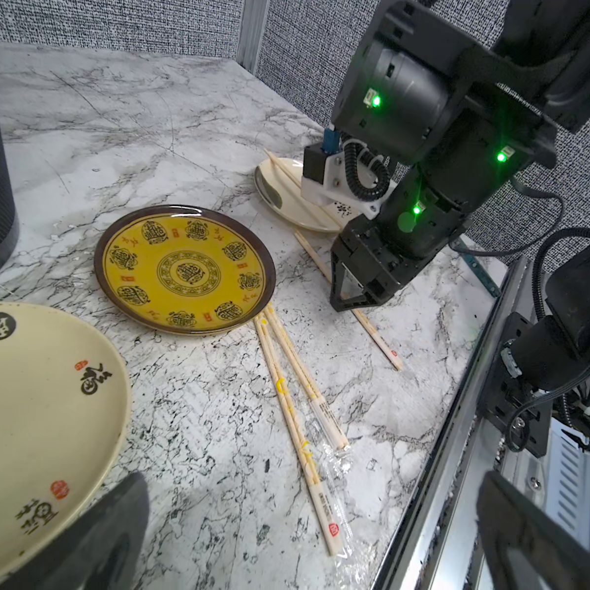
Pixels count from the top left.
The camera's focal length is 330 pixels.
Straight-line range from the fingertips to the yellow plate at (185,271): 24.0 cm.
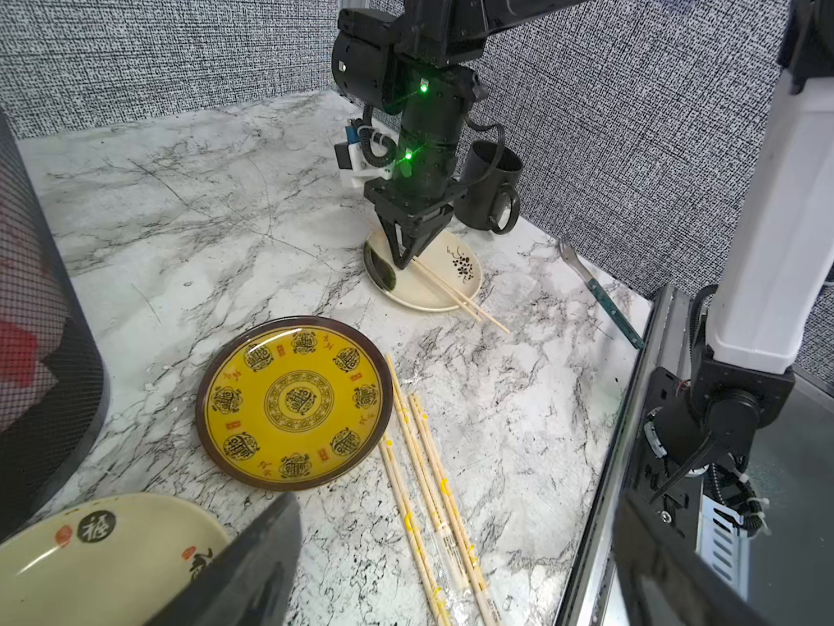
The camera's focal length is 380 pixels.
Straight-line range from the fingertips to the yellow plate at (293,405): 25.2 cm.
